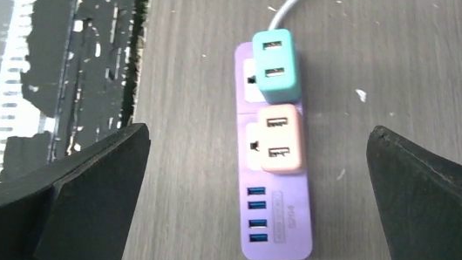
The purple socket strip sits 25.7 centimetres from the camera.
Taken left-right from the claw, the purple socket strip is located 1.2 centimetres right.
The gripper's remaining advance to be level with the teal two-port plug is 9.3 centimetres.
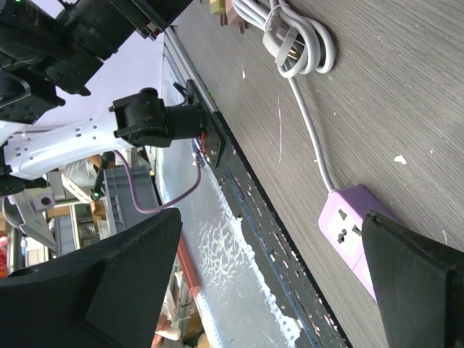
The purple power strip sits 26.0 centimetres from the camera.
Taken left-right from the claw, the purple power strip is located 6.5 centimetres right.
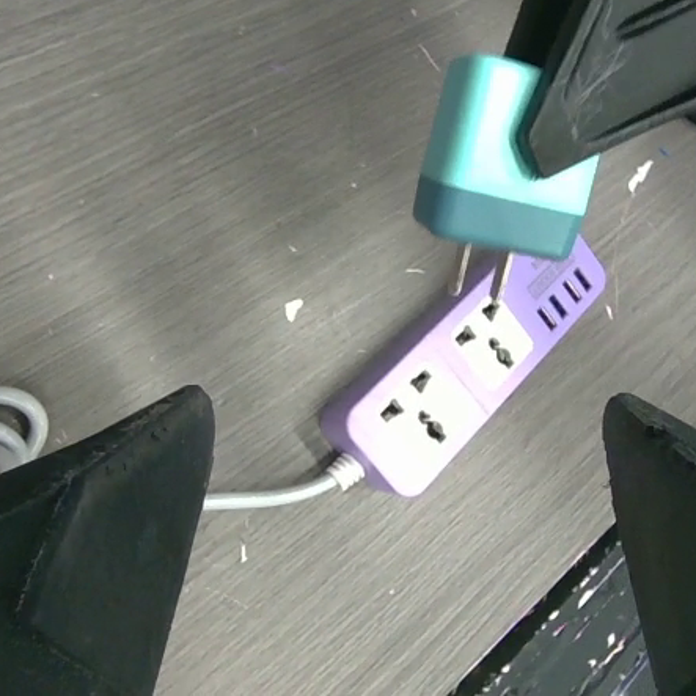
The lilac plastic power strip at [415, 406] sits 29.2 centimetres from the camera.
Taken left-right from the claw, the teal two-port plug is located 2.2 centimetres right.
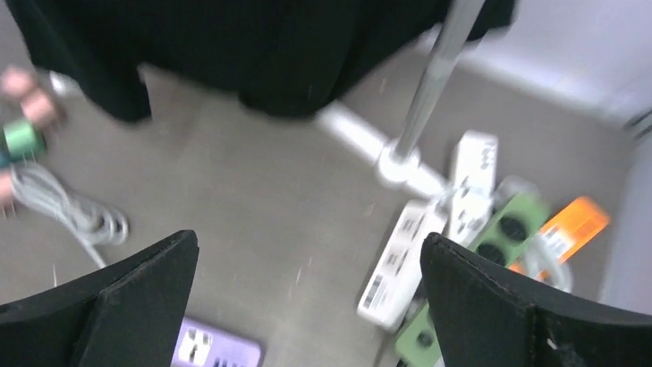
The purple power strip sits 46.4 centimetres from the camera.
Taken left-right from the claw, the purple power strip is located 11.7 centimetres left.
